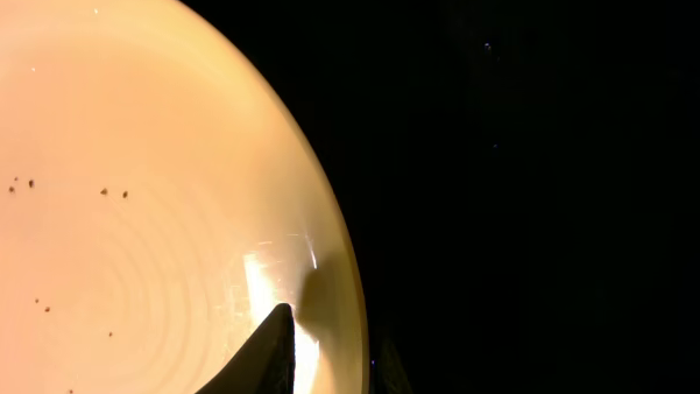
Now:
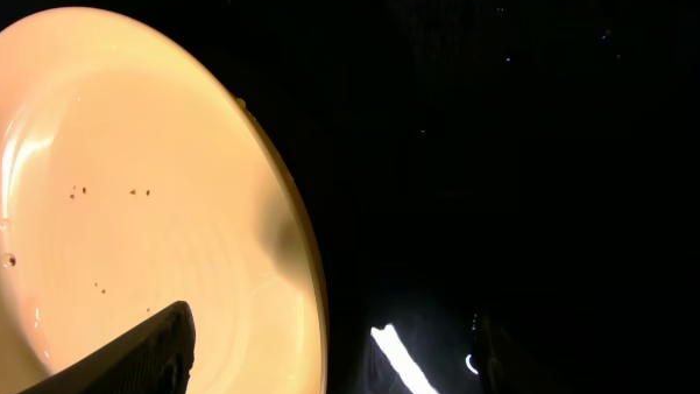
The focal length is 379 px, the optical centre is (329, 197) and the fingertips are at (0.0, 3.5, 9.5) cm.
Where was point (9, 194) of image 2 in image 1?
out of view
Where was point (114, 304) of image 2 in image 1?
[63, 327]
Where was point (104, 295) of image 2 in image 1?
[48, 314]
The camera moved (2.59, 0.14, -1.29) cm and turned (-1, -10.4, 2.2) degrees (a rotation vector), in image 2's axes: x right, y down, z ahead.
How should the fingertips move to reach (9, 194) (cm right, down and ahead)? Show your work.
Same point in image 1: out of view, so can't triangulate
Estimated depth ≈ 15.7 cm
Right of the camera ≈ -13.4 cm
Down from the camera ≈ -0.2 cm
From the fingertips = (right, down, depth) − fingertips = (-13.4, -0.2, 15.7) − (0.0, 3.5, 9.5) = (-13.4, -3.7, 6.2) cm
Between the fingers? no
